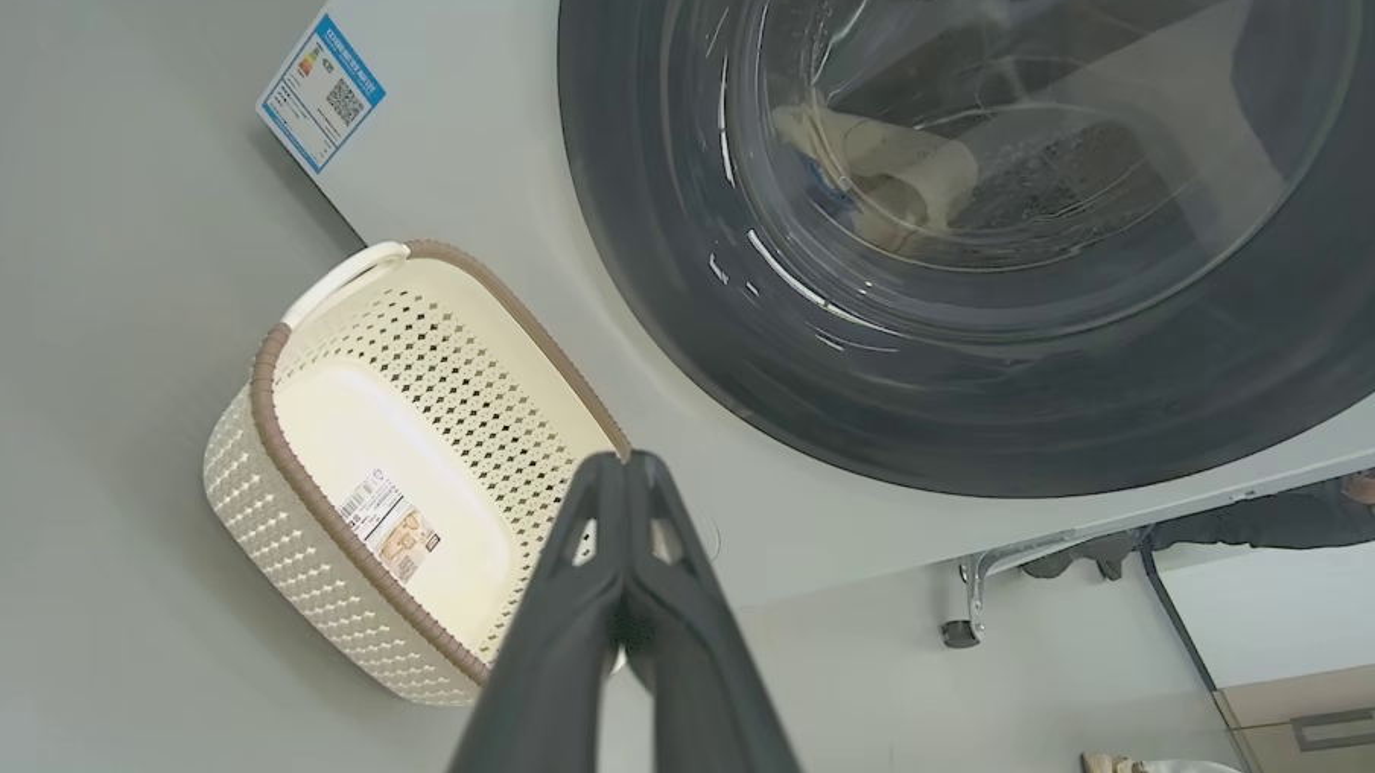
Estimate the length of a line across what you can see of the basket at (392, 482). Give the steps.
Physical span ~ 24.7 cm
Edge pixels: (309, 618), (509, 293)
Apparent span = sqrt((509 - 309)**2 + (618 - 293)**2) = 382 px
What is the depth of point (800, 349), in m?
0.477
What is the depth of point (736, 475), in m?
0.576
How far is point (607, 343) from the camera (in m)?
0.552
